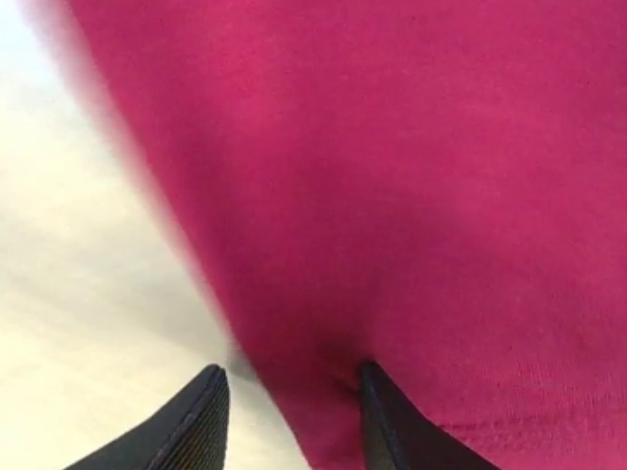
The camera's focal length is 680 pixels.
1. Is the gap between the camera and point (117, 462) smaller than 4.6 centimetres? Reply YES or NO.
NO
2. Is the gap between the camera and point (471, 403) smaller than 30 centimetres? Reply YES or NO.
YES
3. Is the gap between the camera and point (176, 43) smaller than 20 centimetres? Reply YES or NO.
YES
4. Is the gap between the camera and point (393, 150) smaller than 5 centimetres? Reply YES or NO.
NO
